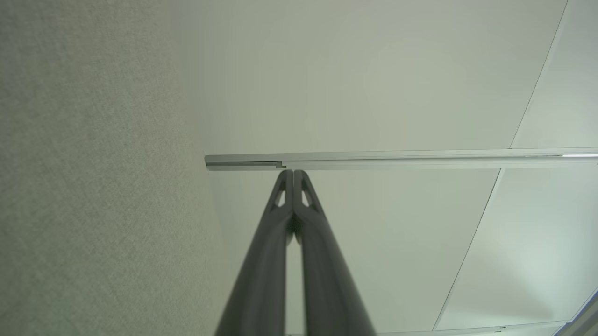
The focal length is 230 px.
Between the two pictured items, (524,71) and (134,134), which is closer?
(134,134)

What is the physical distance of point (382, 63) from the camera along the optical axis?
59.6cm

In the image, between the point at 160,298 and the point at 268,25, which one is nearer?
the point at 160,298

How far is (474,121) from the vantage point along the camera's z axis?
2.157 ft

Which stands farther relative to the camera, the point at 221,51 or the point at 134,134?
the point at 221,51

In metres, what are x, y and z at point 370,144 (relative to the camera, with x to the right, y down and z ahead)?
(0.211, -0.046, 0.687)

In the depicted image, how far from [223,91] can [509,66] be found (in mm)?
784

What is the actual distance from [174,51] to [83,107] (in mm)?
193

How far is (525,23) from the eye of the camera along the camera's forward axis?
1.815 feet

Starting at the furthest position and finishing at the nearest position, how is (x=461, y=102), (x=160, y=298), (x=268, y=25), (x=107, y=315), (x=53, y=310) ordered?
1. (x=461, y=102)
2. (x=268, y=25)
3. (x=160, y=298)
4. (x=107, y=315)
5. (x=53, y=310)

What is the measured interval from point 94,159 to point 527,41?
91.2 cm

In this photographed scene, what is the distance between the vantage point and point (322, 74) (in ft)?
1.975

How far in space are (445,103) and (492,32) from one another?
0.669 feet

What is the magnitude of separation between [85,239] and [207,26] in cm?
55.5

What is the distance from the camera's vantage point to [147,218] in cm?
23.9

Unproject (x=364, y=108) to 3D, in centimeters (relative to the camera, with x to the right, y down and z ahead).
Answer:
(18.2, -14.5, 64.3)

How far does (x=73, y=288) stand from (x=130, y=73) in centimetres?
19.2

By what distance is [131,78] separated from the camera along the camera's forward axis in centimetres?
22.6

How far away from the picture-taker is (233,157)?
748mm

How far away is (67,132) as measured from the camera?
0.511ft

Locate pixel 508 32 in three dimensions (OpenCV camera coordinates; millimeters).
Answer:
(537, -329, 568)

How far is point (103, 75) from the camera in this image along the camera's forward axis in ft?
0.623

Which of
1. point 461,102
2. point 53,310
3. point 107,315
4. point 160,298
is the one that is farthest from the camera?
point 461,102
